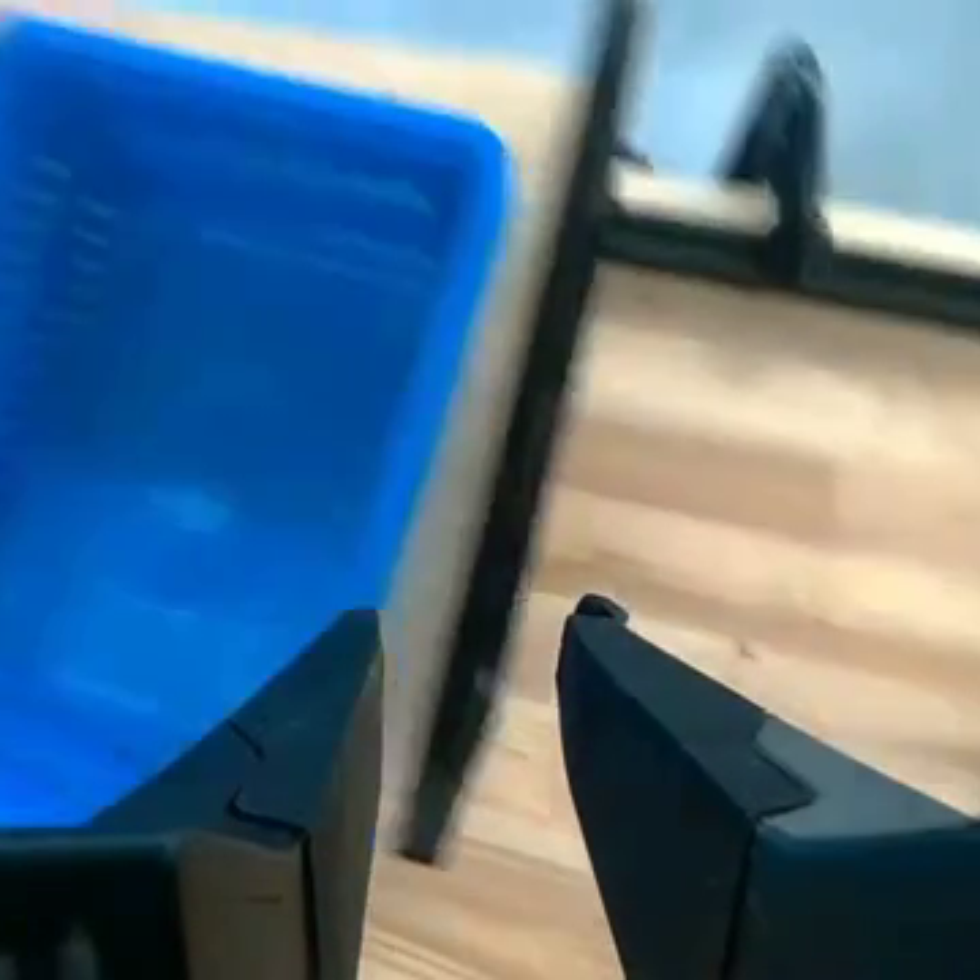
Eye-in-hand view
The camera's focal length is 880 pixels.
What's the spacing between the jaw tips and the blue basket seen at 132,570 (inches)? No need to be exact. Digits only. 5
